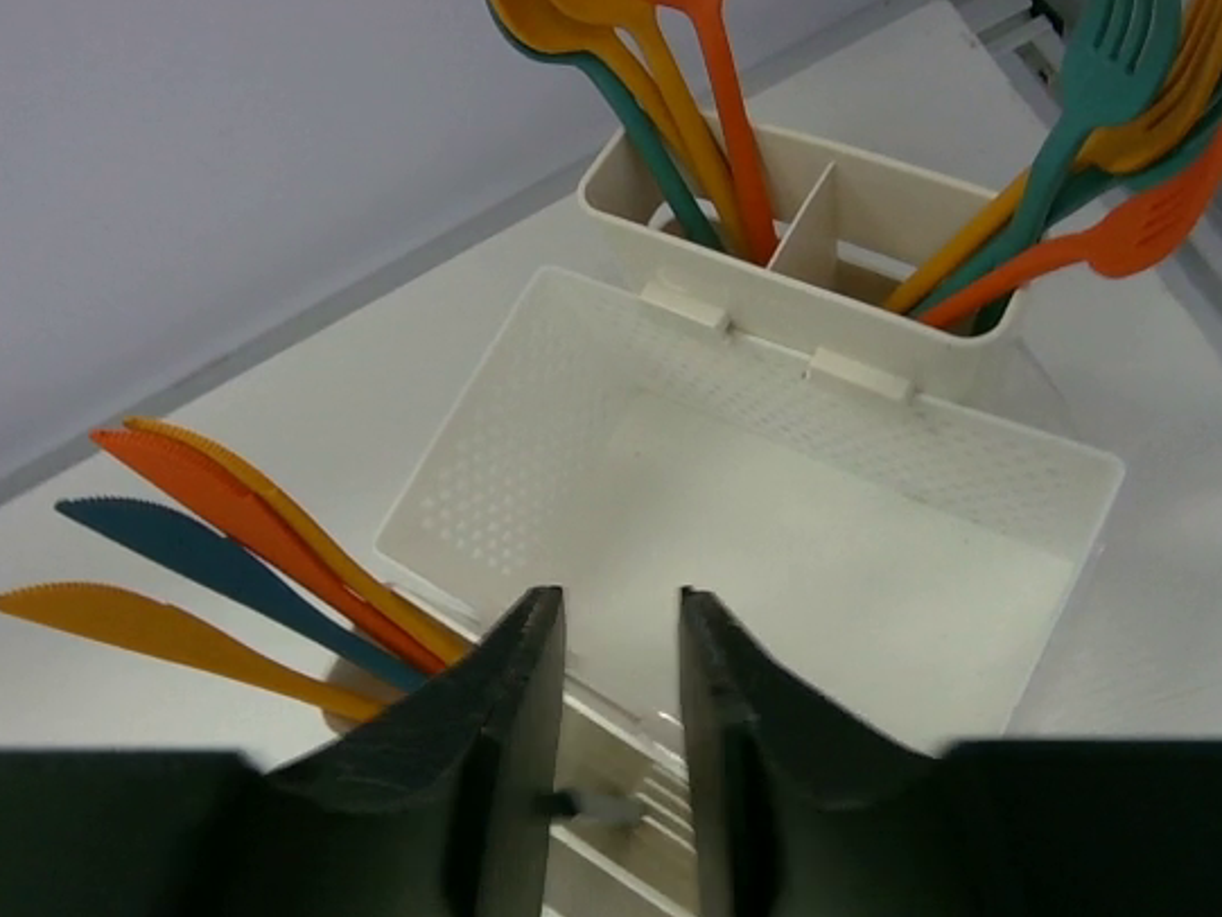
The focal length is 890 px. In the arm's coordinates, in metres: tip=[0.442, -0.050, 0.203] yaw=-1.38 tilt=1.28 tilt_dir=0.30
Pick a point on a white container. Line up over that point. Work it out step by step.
White container: pixel (884, 206)
Going straight down, the gripper lands at: (819, 748)
Gap right in the image ≈ 0.050 m
Gap up in the image ≈ 0.132 m
Image right, in the arm's axes = (cos(yaw), sin(yaw)) = (cos(-1.38), sin(-1.38)) = (0.190, -0.982)
Image up, in the arm's axes = (-sin(yaw), cos(yaw)) = (0.982, 0.190)
Move = gap right · image right + gap up · image up = 0.050 · (0.190, -0.982) + 0.132 · (0.982, 0.190) = (0.139, -0.024) m
Target = tip + move = (0.442, -0.050) + (0.139, -0.024) = (0.581, -0.074) m
Length of the move = √(0.139² + (-0.024)²) = 0.141 m
Lined up before moving (within 0.02 m)? 0.141 ≥ 0.02, so no
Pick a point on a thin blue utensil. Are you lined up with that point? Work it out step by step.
Thin blue utensil: pixel (156, 531)
Going straight down, the gripper lands at: (819, 748)
Gap right in the image ≈ -0.123 m
Gap up in the image ≈ 0.034 m
Image right, in the arm's axes = (cos(yaw), sin(yaw)) = (cos(-1.38), sin(-1.38)) = (0.190, -0.982)
Image up, in the arm's axes = (-sin(yaw), cos(yaw)) = (0.982, 0.190)
Move = gap right · image right + gap up · image up = -0.123 · (0.190, -0.982) + 0.034 · (0.982, 0.190) = (0.010, 0.127) m
Target = tip + move = (0.442, -0.050) + (0.010, 0.127) = (0.452, 0.077) m
Length of the move = √(0.010² + 0.127²) = 0.127 m
Lined up (within 0.02 m)? 0.127 ≥ 0.02, so no
